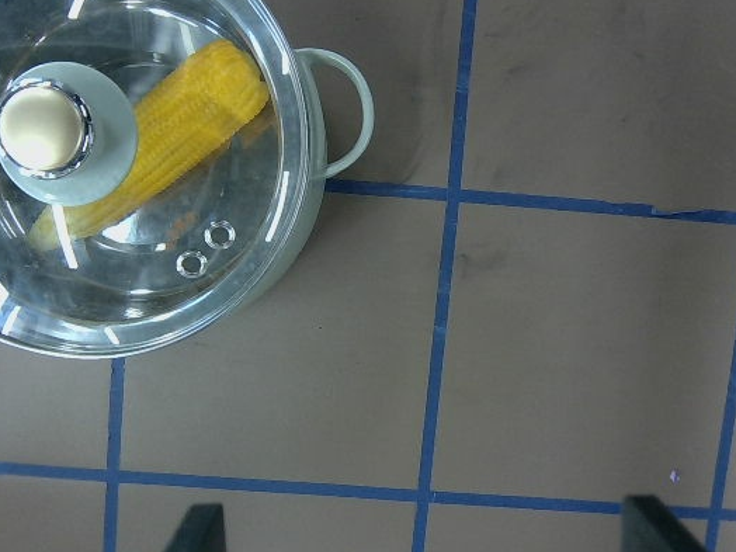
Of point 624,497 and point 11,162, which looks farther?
point 624,497

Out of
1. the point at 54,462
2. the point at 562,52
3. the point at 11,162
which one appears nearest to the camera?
the point at 11,162

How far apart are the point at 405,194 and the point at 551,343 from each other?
163mm

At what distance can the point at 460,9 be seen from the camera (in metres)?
0.474

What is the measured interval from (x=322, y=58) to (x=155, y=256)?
15.8cm

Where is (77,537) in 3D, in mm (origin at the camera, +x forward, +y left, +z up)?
(518, 230, -207)

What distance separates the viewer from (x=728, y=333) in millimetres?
508

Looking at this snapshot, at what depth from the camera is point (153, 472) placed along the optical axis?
513mm

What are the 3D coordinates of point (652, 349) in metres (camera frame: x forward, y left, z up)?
(0.509, -0.224, -0.057)

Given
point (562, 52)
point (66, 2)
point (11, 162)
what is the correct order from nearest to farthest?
point (11, 162) < point (66, 2) < point (562, 52)

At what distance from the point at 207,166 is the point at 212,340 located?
0.500 ft

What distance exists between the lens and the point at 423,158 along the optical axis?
19.16 inches

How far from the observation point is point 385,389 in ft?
1.668

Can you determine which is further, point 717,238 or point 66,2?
point 717,238

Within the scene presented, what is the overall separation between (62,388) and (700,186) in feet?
1.686

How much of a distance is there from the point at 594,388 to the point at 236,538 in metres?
0.308

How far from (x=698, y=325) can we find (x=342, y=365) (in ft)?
0.924

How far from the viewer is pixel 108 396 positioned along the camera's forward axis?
0.504m

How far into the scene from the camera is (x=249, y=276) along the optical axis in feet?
1.179

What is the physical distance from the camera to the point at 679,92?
48.5 cm

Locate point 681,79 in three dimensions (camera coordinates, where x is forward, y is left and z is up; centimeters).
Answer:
(48.4, -23.6, 14.8)

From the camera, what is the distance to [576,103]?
484 millimetres
